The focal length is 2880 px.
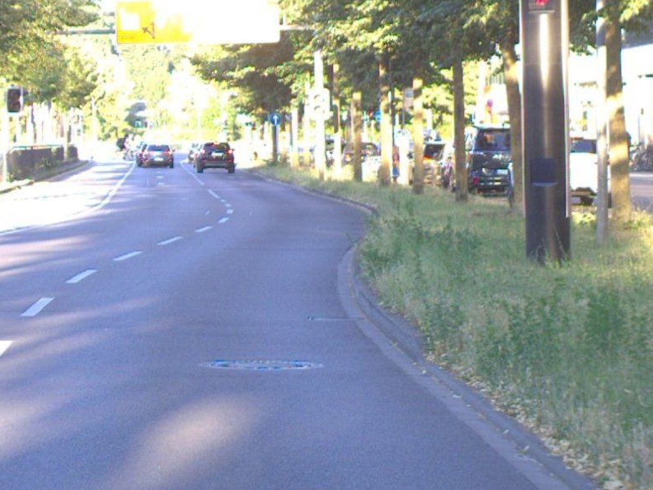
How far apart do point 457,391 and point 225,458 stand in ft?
14.3

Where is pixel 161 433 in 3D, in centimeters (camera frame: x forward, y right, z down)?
(1581, -90, 102)

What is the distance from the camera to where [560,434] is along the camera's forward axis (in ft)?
48.8

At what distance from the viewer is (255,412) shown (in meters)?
17.1

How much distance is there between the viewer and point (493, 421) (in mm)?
16475

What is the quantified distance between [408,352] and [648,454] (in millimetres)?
8952

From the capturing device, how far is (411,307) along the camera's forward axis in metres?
25.1

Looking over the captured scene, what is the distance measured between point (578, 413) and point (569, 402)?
1.39m

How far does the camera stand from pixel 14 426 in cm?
1598

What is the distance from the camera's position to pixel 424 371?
2031cm

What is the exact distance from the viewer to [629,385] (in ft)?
55.5

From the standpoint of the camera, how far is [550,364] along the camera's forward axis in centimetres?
1700

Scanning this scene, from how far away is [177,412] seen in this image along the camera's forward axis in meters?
17.0

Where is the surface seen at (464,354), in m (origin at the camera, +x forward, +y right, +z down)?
(19.68, 0.93, 0.74)

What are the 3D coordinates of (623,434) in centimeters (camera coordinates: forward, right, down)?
(1429, 146, 92)

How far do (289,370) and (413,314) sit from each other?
4.13 metres

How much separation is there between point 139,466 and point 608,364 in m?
3.92
